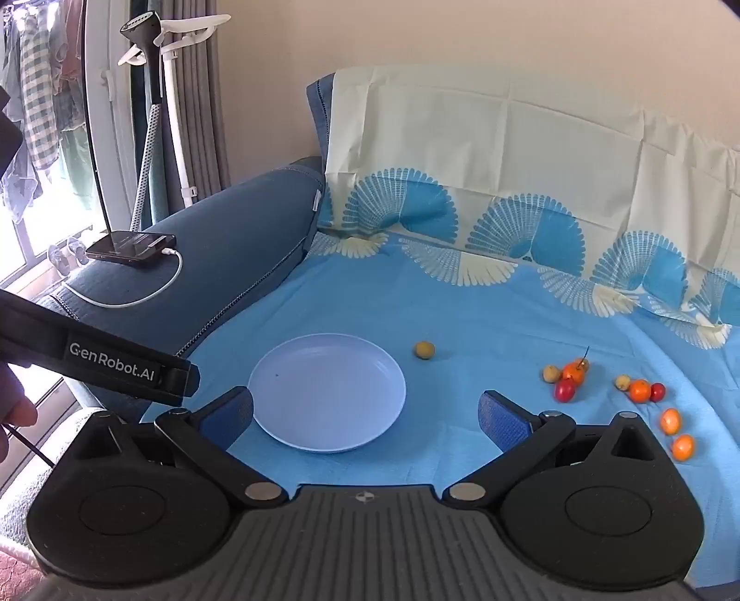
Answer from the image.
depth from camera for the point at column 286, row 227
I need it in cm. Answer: 64.4 cm, roughly.
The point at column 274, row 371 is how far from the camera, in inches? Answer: Looks like 17.1 in.
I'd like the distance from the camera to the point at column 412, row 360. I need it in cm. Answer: Close to 47.6 cm.
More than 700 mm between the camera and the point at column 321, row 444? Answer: no
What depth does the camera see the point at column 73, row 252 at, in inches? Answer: Its depth is about 64.0 in.
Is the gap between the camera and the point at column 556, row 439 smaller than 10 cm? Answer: yes
